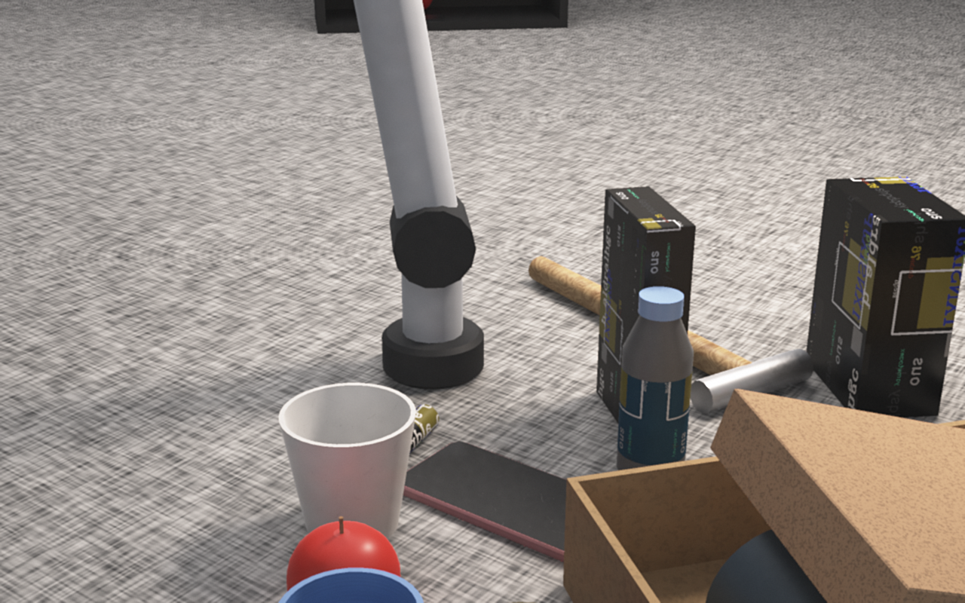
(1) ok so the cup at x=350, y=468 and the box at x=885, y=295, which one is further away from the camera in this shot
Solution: The box.
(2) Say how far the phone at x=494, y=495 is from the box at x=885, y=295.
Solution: Around 330 mm.
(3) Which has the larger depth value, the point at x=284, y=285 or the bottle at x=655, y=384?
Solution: The point at x=284, y=285.
